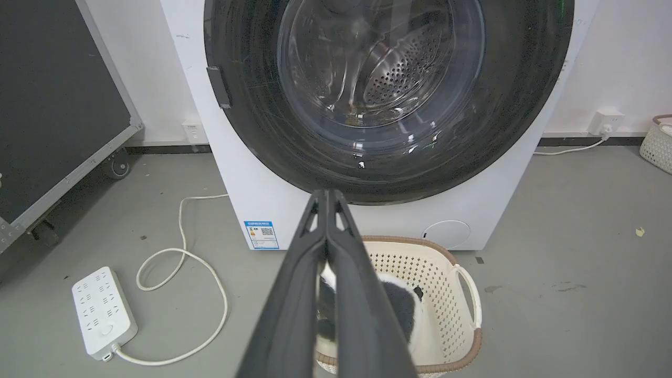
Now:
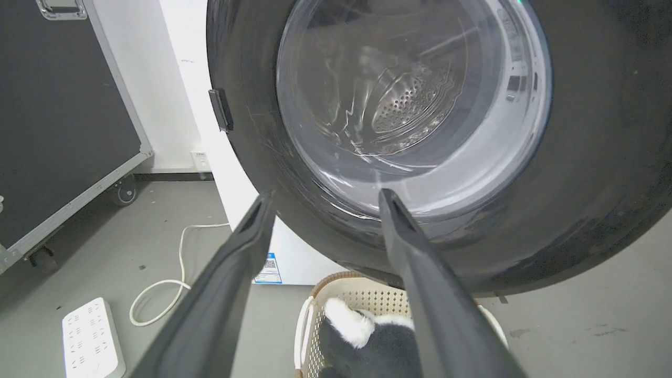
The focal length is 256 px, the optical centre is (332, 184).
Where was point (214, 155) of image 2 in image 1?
[213, 129]
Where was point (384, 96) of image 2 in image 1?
[376, 69]
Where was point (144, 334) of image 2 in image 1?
[152, 298]
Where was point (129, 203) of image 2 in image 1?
[123, 176]
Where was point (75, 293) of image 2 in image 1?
[80, 264]
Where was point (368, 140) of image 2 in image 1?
[360, 113]
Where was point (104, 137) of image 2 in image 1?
[93, 110]
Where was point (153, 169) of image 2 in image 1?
[144, 142]
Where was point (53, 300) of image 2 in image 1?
[59, 270]
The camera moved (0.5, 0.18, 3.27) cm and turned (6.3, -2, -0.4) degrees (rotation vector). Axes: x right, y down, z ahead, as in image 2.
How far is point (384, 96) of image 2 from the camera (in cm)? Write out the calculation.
In image 1: (376, 69)
Lens distortion: small
Without the rotation = (376, 69) rotated by (-6.3, 2, 0.4) degrees = (384, 101)
Shift in y = 101 − 96 = 5 px, too small to triangulate
Depth by eye ≈ 40.5 cm
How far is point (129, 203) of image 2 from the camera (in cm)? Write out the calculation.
In image 1: (123, 176)
Lens distortion: small
Without the rotation = (123, 176) rotated by (-6.3, 2, 0.4) degrees = (137, 203)
Shift in x = 137 − 129 = 8 px, too small to triangulate
Depth by eye ≈ 102.7 cm
